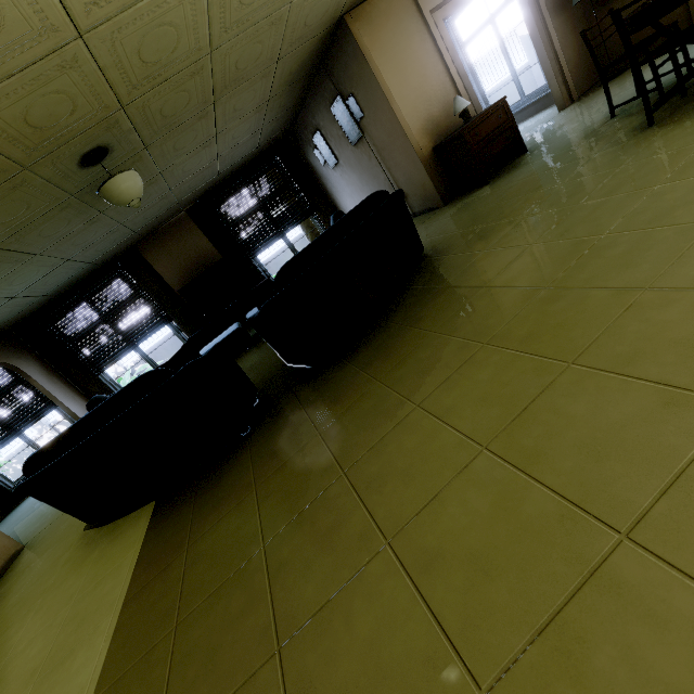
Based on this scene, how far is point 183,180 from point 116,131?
2699 millimetres

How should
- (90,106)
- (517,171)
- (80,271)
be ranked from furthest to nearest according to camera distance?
(80,271) → (517,171) → (90,106)

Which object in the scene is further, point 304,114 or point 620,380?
point 304,114

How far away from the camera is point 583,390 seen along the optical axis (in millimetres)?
1263

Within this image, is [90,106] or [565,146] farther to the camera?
[565,146]

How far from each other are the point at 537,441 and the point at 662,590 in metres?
0.50

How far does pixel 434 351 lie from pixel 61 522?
4.99 meters

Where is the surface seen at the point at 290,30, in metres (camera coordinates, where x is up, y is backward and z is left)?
(3.63, -3.99, 0.65)

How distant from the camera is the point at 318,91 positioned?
239 inches

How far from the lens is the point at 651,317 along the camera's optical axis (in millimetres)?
1344

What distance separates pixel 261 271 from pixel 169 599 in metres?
7.53

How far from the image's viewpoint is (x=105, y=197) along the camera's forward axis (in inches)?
142

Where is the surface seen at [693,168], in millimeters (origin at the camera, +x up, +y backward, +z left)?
(1029, -2002, -1999)

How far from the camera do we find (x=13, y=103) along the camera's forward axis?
239 cm

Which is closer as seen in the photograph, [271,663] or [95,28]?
[271,663]

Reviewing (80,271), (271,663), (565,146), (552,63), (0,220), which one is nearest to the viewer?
(271,663)

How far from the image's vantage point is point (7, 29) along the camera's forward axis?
1.95 metres

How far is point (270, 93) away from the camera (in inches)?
205

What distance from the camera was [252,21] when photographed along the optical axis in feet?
11.0

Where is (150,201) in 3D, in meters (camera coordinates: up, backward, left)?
(2.44, -5.81, 3.30)

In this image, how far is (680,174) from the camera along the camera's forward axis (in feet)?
6.70

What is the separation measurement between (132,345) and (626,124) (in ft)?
29.5

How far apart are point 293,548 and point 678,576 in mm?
1278
